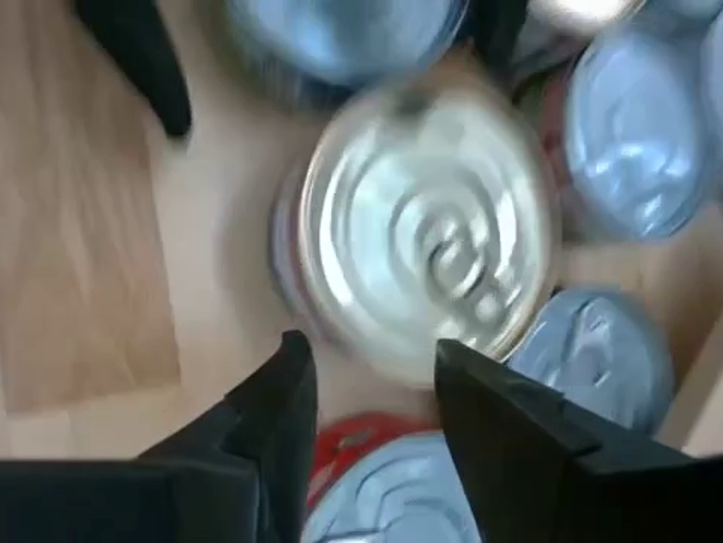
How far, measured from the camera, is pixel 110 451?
0.447 feet

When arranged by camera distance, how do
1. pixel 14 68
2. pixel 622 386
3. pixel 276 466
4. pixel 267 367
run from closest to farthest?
pixel 276 466, pixel 267 367, pixel 14 68, pixel 622 386

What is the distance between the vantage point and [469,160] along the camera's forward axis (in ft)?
0.48

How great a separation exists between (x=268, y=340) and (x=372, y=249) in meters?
0.05

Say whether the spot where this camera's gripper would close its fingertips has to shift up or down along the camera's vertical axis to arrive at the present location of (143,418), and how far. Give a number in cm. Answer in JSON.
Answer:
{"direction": "down", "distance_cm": 2.4}

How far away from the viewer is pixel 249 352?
0.15 meters

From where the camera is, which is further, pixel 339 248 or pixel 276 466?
pixel 339 248

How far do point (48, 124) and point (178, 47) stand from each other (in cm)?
4.5

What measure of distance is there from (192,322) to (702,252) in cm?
26.2

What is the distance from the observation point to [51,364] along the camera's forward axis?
0.13 meters

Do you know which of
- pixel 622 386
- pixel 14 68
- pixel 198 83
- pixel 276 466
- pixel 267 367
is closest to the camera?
pixel 276 466

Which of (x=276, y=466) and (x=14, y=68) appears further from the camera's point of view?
(x=14, y=68)

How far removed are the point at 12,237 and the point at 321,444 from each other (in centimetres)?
10.7

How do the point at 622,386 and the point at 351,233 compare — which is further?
the point at 622,386

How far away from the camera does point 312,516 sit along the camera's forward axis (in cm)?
13.1

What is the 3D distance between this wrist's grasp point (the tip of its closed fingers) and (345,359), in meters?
0.06

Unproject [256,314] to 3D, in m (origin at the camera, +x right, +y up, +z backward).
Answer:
(-0.034, -0.014, -0.157)

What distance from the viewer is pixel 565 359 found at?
177mm

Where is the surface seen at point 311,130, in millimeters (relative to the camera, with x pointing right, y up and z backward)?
(-17, 48, -167)

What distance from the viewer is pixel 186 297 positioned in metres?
0.15

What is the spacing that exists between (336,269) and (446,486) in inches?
3.04

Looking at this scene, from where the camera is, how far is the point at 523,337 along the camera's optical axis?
15.3 centimetres

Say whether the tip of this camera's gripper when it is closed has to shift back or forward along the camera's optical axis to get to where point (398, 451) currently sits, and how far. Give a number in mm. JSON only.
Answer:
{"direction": "forward", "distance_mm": 35}

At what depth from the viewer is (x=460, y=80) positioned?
0.483 feet

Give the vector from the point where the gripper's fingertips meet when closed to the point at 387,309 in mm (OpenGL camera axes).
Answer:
(2, 9, -25)

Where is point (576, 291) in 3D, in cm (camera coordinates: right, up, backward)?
(7.7, -0.7, -18.0)

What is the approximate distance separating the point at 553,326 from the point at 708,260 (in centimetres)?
15.4
